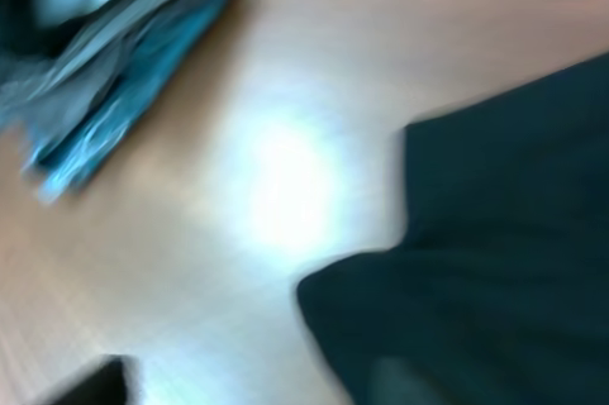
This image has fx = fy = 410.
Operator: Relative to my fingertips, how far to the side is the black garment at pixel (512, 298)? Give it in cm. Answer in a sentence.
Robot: That's 12.6 centimetres right.
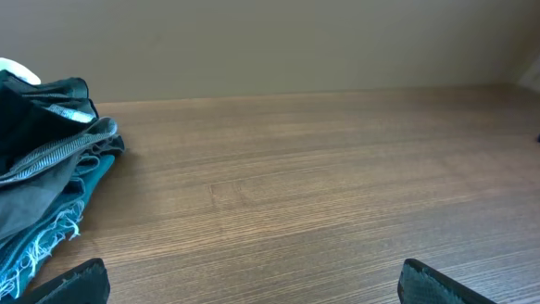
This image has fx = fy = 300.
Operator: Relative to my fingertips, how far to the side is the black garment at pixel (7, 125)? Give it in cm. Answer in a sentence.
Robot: That's 20.9 centimetres left.
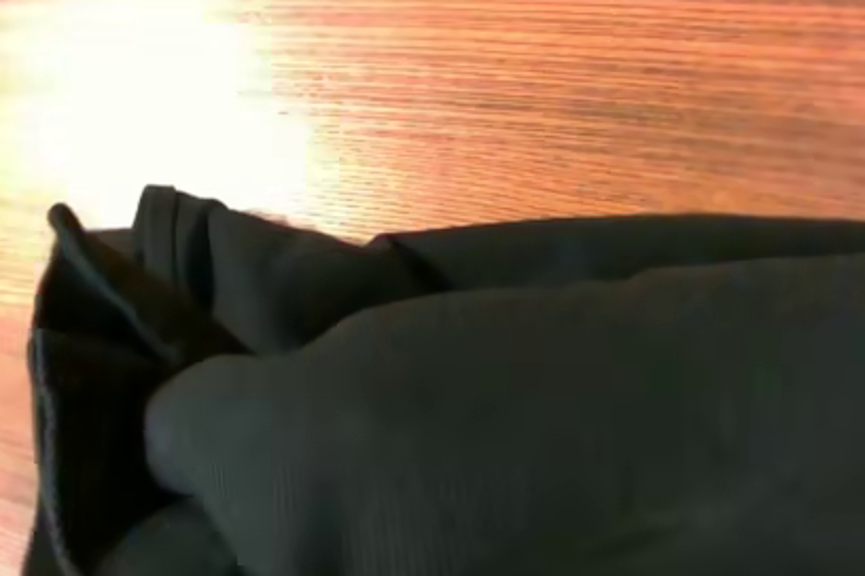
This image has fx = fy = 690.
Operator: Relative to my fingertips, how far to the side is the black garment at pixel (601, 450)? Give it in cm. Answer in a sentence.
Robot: That's 6.5 centimetres right.
